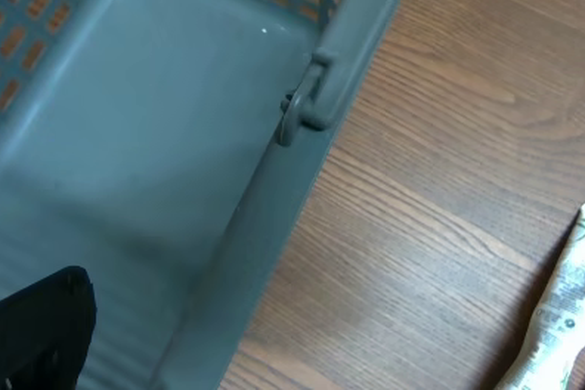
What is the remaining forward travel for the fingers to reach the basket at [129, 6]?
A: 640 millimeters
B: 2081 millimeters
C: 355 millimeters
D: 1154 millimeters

C

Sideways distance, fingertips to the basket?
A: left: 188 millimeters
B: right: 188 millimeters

A

